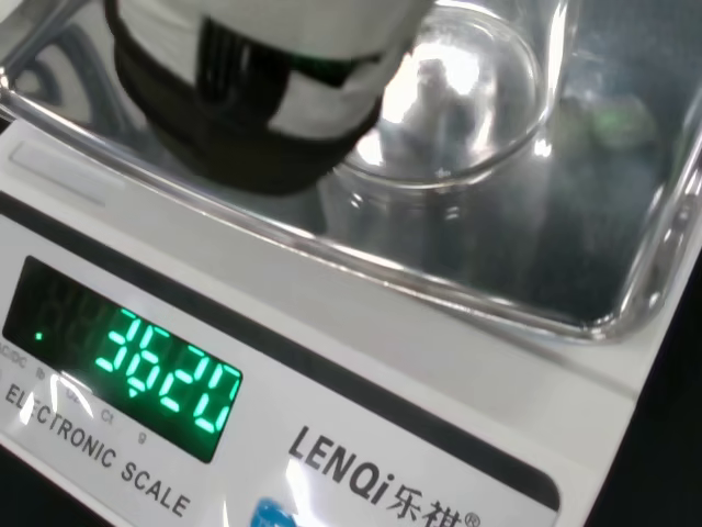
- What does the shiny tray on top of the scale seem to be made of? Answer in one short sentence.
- It seems to be made of polished metal or shiny clear plastic.
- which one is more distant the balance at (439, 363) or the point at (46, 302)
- the point at (46, 302)
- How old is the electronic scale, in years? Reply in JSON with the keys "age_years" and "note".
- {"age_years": null, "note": "The scale's age can't be told from the photo."}
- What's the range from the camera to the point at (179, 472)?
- ~0.164 meters
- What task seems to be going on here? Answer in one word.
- Weighing
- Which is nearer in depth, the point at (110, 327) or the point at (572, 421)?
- the point at (572, 421)
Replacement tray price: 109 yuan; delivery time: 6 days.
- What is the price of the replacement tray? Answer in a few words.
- 109 yuan
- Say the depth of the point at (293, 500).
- ~0.151 meters
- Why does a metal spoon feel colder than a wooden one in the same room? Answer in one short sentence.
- Metal conducts heat away from your hand faster than wood does.
